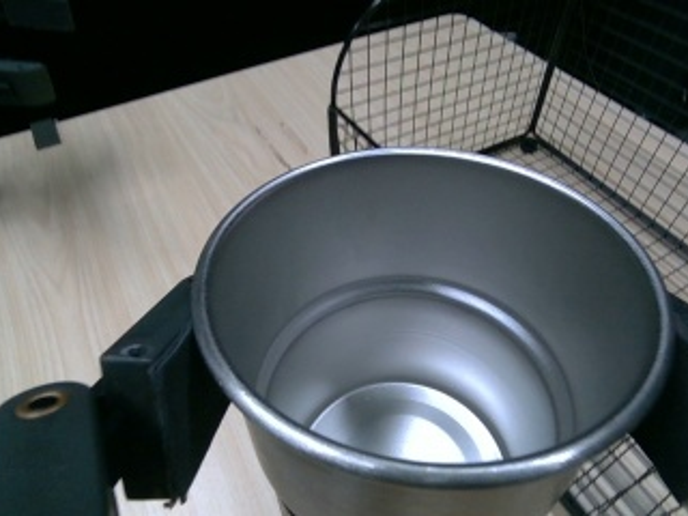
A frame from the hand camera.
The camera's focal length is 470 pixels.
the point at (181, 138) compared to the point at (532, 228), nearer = The point at (532, 228)
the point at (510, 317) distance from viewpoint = 4.2 inches
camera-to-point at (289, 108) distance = 18.9 inches
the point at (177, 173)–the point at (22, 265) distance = 5.4 inches
